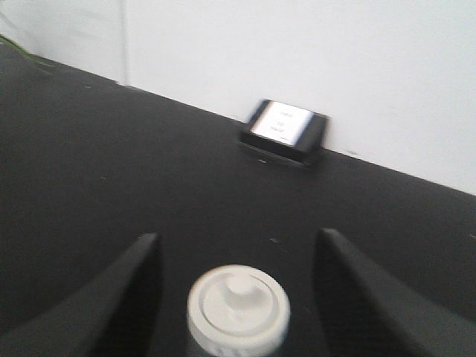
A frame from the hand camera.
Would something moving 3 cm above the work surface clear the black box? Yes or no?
no
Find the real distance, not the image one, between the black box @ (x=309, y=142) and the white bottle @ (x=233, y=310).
approx. 44 cm
